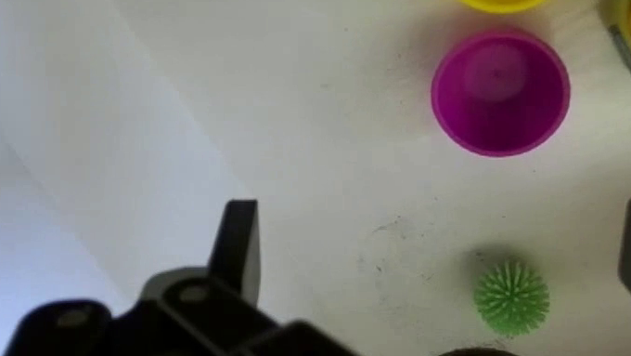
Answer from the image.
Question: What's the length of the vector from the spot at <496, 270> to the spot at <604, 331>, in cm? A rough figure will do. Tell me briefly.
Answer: I'd say 8 cm.

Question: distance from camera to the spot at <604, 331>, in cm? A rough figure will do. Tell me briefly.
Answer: About 39 cm from the camera.

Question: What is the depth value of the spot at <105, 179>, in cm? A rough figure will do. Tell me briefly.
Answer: Roughly 29 cm.

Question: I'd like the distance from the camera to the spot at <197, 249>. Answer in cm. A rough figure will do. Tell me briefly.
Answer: Close to 33 cm.

